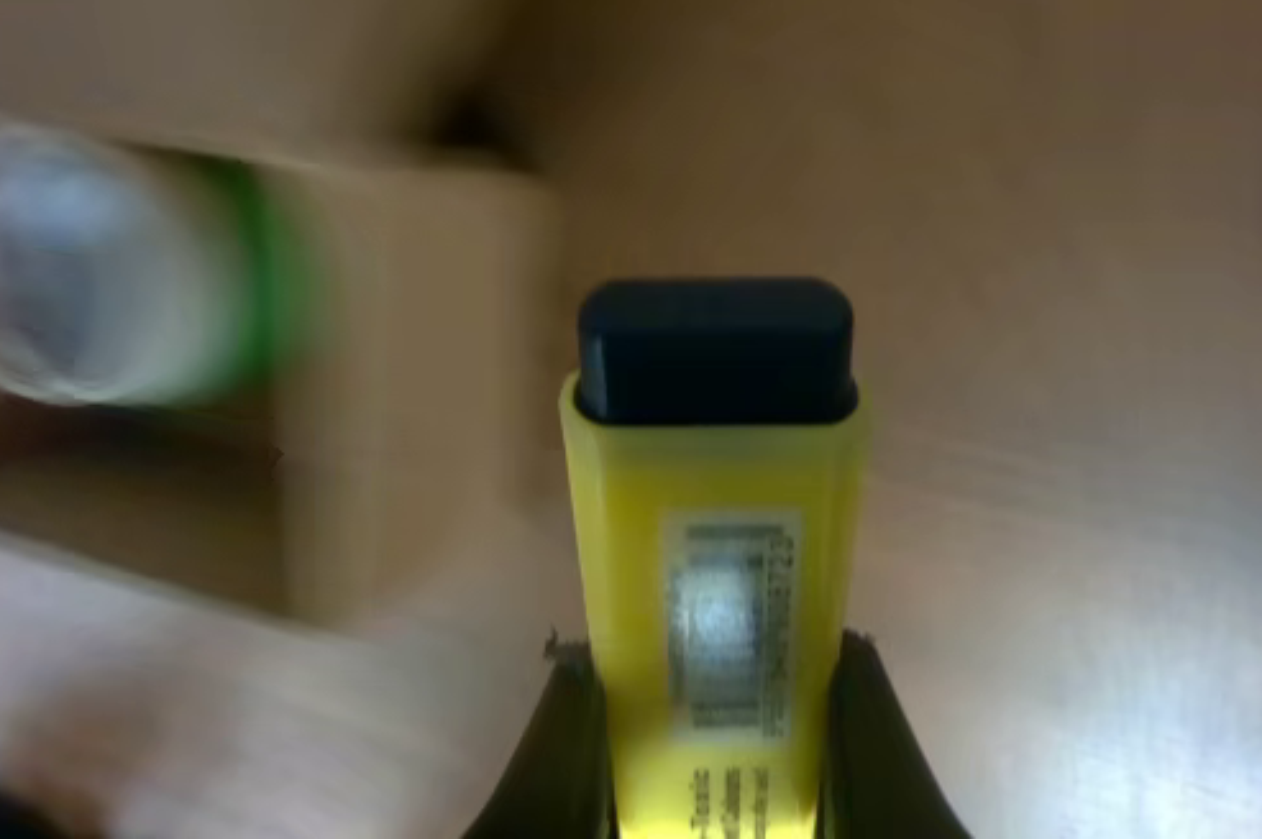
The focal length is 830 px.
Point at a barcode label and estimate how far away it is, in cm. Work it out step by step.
Pixel: (733, 548)
Opposite edges: (669, 625), (792, 625)
Apparent span = 792 - 669 = 123 px
Physical span ≈ 1.1 cm
Distance from the camera = focal length · physical span / apparent span = 830 · 1.1 / 123 = 7.4 cm
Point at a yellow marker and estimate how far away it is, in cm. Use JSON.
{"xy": [715, 425], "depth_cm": 7.0}
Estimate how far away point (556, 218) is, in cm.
29.5
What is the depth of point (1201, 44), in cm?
23.1
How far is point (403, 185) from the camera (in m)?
0.227
